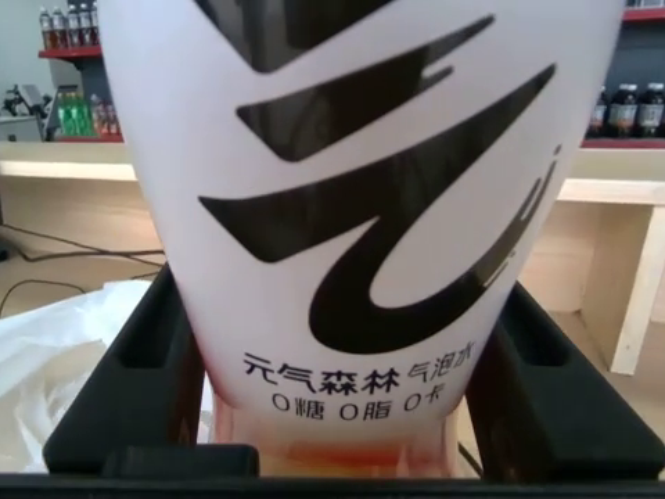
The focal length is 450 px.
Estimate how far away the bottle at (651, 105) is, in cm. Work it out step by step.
Actual span ≈ 18.3 cm
Opposite edges: (647, 137), (654, 83)
Span in pixels = √((654 − 647)² + (137 − 83)²) = 54 px
Distance from the camera = focal length × actual span / span in pixels = 450 × 18.3 / 54 = 152.5 cm
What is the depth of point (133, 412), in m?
0.071
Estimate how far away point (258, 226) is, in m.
0.057
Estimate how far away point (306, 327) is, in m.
0.066
